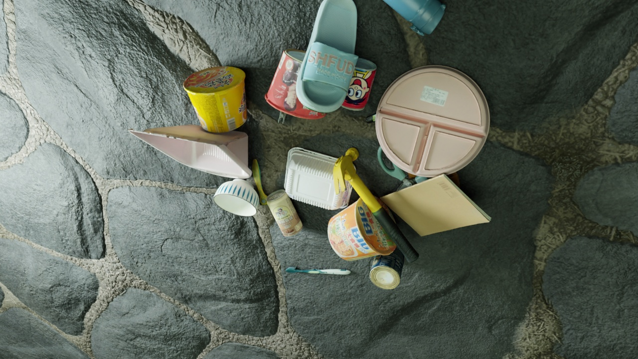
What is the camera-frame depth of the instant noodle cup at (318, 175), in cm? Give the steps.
Edge pixels: (285, 170), (352, 189)
Real size parallel to the image plane ≈ 16.8 cm
Size in pixels = √((352 - 285)² + (189 - 170)²) = 70 px
Focal length ≈ 460 px
Distance from the camera = focal length · real size / size in pixels = 460 · 16.8 / 70 = 110.4 cm
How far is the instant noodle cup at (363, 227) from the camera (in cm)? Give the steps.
Edge pixels: (351, 203), (389, 254)
Real size parallel to the image plane ≈ 15.2 cm
Size in pixels = √((389 - 351)² + (254 - 203)²) = 64 px
Distance from the camera = focal length · real size / size in pixels = 460 · 15.2 / 64 = 109.2 cm
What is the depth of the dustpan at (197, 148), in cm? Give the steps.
Edge pixels: (128, 131), (248, 149)
Real size parallel to the image plane ≈ 28.4 cm
Size in pixels = √((248 - 128)² + (149 - 131)²) = 121 px
Distance from the camera = focal length · real size / size in pixels = 460 · 28.4 / 121 = 108.0 cm
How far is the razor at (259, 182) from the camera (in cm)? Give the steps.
Edge pixels: (253, 160), (264, 205)
Real size parallel to the image plane ≈ 12.0 cm
Size in pixels = √((264 - 253)² + (205 - 160)²) = 46 px
Distance from the camera = focal length · real size / size in pixels = 460 · 12.0 / 46 = 120.0 cm
